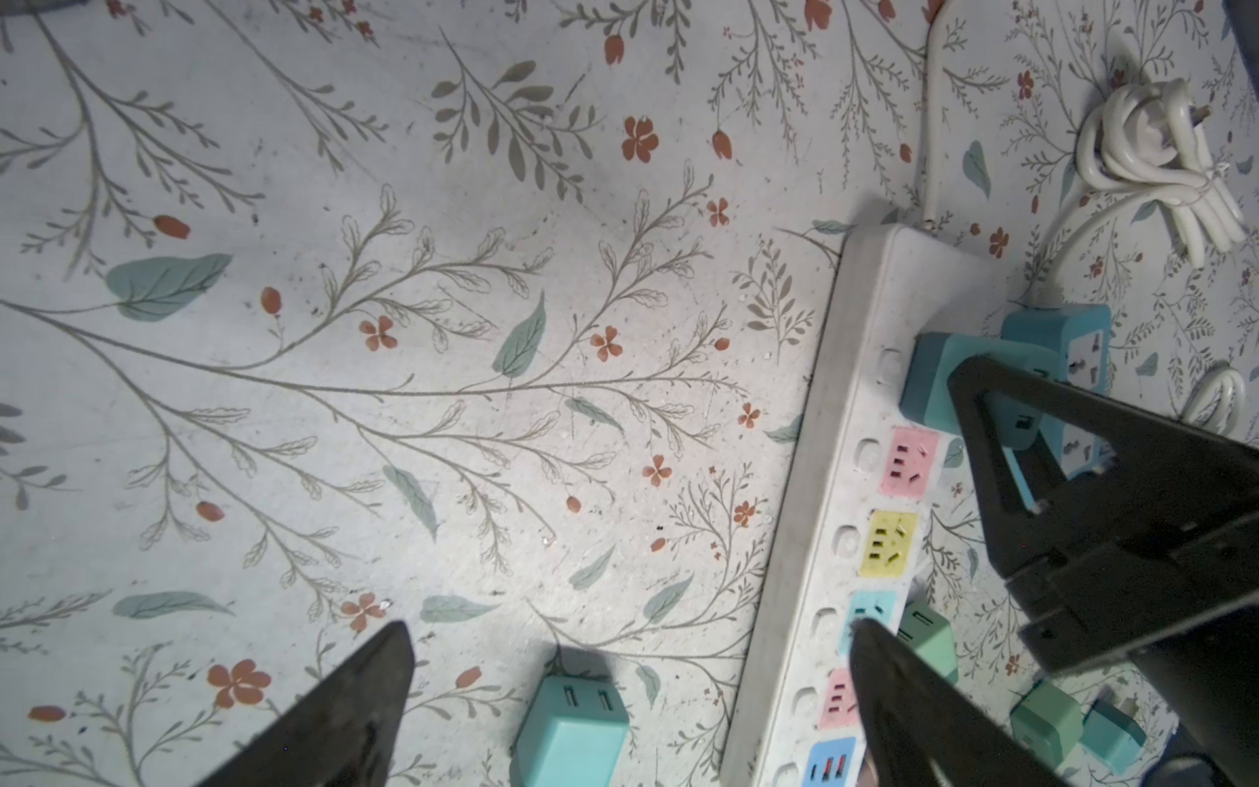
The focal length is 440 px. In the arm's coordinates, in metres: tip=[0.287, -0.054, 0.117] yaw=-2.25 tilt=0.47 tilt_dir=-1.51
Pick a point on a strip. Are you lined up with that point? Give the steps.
Strip: at (857, 382)
Going straight down, the gripper lands at: (539, 480)
Gap right in the picture ~ 0.143 m
Gap up in the picture ~ 0.037 m
Picture right, in the arm's axes = (cos(yaw), sin(yaw)) = (cos(-2.25), sin(-2.25)) = (-0.628, -0.778)
Picture up, in the arm's axes = (-sin(yaw), cos(yaw)) = (0.778, -0.628)
Move = gap right * picture right + gap up * picture up = 0.143 * (-0.628, -0.778) + 0.037 * (0.778, -0.628) = (-0.061, -0.134) m
Target = tip + move = (0.287, -0.054) + (-0.061, -0.134) = (0.226, -0.188) m
Distance to move = sqrt((-0.061)**2 + (-0.134)**2) = 0.147 m
Lined up (within 0.02 m)? 0.147 >= 0.02, so no
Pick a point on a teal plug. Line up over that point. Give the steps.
Teal plug: at (930, 373)
Going straight down, the gripper lands at: (539, 480)
Gap right in the picture ~ 0.174 m
Gap up in the picture ~ 0.041 m
Picture right, in the arm's axes = (cos(yaw), sin(yaw)) = (cos(-2.25), sin(-2.25)) = (-0.628, -0.778)
Picture up, in the arm's axes = (-sin(yaw), cos(yaw)) = (0.778, -0.628)
Move = gap right * picture right + gap up * picture up = 0.174 * (-0.628, -0.778) + 0.041 * (0.778, -0.628) = (-0.077, -0.161) m
Target = tip + move = (0.287, -0.054) + (-0.077, -0.161) = (0.210, -0.215) m
Distance to move = sqrt((-0.077)**2 + (-0.161)**2) = 0.178 m
Lined up to begin with (within 0.02 m)? 0.178 >= 0.02, so no
